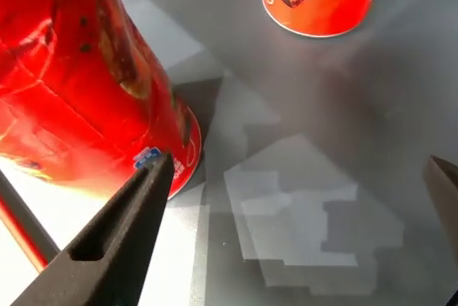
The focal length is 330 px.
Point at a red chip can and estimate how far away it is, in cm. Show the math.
Location: (317, 15)
Edges: (271, 15), (364, 15)
Apparent size = 364 − 271 = 93 px
Physical size ≈ 5.5 cm
Distance from the camera = focal length × physical size ÷ apparent size = 330 × 5.5 ÷ 93 = 19.5 cm
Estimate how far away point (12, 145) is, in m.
0.090
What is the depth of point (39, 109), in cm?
8.3
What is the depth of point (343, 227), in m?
0.164
